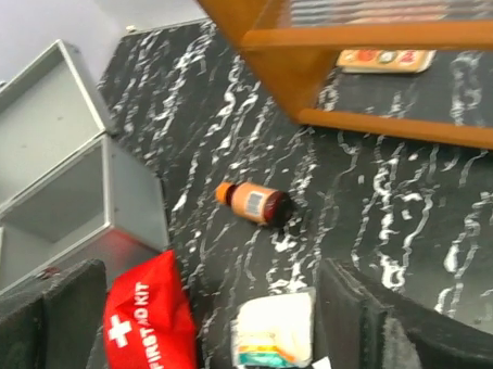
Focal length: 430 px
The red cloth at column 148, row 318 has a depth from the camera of 48.4 cm.
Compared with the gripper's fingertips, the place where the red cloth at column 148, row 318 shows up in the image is lower.
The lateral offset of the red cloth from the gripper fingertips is 8.7 cm to the left.
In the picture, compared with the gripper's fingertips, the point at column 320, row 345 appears lower.
